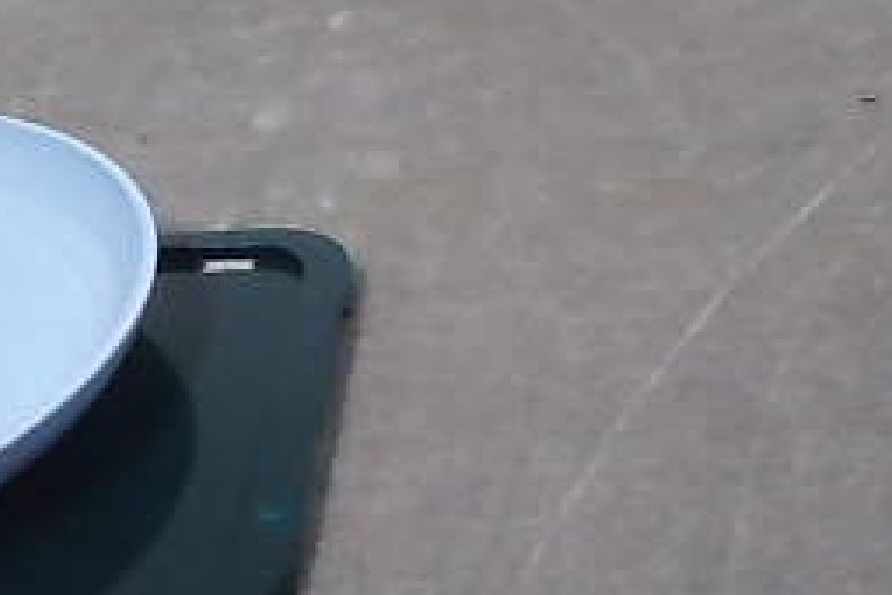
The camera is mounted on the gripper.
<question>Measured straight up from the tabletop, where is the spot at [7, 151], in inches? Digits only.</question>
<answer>1.3</answer>
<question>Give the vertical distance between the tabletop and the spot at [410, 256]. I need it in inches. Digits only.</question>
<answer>0.0</answer>
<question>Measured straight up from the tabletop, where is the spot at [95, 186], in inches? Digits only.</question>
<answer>1.3</answer>
